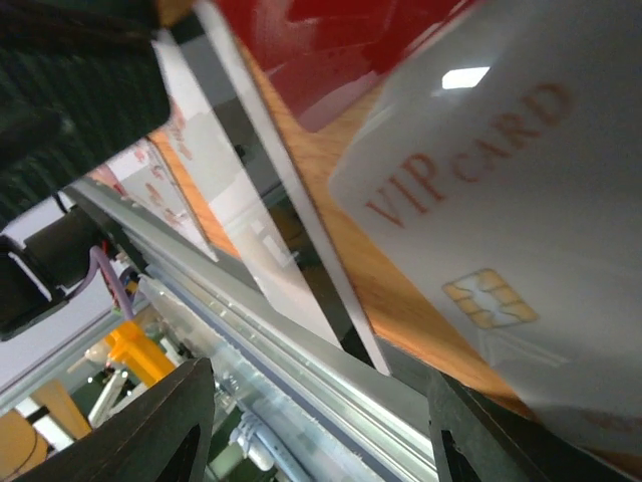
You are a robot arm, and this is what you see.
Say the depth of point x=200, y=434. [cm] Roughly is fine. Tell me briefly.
The camera sees point x=200, y=434 at a depth of 9 centimetres.
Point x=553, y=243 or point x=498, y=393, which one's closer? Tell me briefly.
Checking point x=498, y=393 against point x=553, y=243, the one with less depth is point x=553, y=243.
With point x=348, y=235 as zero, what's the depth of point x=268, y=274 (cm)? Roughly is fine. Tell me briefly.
Point x=268, y=274 is farther from the camera than point x=348, y=235 by 5 centimetres.
